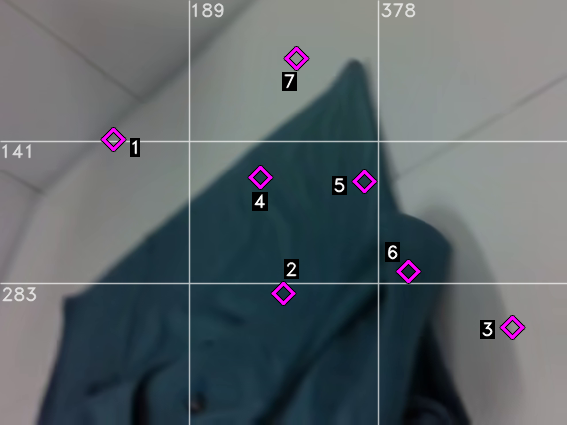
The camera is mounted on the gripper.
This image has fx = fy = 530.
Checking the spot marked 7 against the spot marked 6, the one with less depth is the spot marked 6.
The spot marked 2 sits 448 mm from the camera.
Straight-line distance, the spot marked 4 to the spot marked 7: 189 mm.
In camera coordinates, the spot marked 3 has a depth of 297 mm.
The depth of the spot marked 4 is 583 mm.
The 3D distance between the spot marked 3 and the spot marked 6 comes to 67 mm.
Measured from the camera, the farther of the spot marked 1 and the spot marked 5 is the spot marked 1.
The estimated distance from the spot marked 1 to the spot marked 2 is 765 mm.
